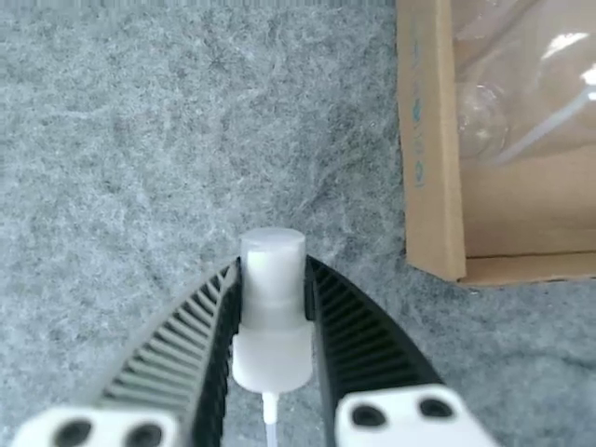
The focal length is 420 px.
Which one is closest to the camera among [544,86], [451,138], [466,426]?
[466,426]

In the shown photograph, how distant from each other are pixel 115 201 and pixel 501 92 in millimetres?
168

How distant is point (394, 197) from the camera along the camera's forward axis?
177mm

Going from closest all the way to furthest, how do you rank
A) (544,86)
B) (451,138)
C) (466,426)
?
1. (466,426)
2. (451,138)
3. (544,86)

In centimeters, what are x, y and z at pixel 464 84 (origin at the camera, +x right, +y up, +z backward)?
(6.8, 5.8, -17.3)

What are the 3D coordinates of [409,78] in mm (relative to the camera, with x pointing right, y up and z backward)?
(43, 57, -161)

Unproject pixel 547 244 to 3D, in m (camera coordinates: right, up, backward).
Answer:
(0.106, -0.007, -0.179)

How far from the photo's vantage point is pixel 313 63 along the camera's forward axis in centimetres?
17.7

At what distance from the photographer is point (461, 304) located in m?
0.179

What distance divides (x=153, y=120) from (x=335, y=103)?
0.077 meters

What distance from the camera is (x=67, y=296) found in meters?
0.178

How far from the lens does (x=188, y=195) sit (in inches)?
6.98

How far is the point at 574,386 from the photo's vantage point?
0.179 metres

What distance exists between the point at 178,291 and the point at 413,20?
0.141 meters

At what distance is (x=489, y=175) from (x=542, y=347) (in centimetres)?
7.6

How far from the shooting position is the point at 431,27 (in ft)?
0.447

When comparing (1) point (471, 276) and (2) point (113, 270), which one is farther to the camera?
(2) point (113, 270)

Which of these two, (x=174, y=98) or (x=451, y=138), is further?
(x=174, y=98)

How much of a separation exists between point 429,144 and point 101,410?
12.0 cm

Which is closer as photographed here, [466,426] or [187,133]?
[466,426]

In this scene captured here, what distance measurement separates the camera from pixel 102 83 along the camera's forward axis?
178 millimetres

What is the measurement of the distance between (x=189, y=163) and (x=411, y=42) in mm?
100

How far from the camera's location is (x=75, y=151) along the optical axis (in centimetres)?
17.7
